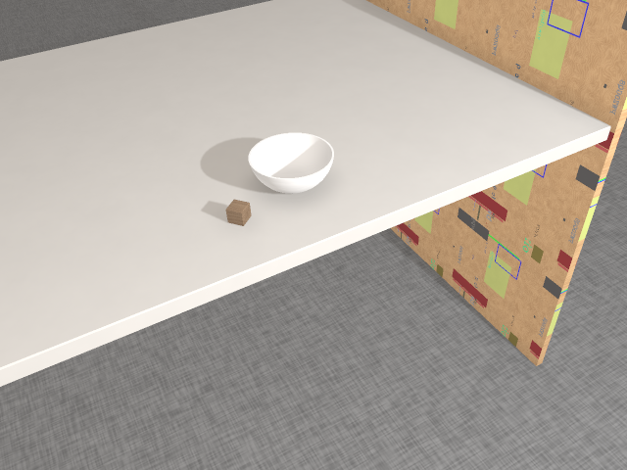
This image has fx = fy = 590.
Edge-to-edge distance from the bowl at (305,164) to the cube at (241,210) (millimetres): 43
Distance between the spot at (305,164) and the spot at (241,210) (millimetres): 169
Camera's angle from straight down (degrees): 50
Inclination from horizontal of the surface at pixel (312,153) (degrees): 58
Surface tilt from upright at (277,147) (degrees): 24
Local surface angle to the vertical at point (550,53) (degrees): 0
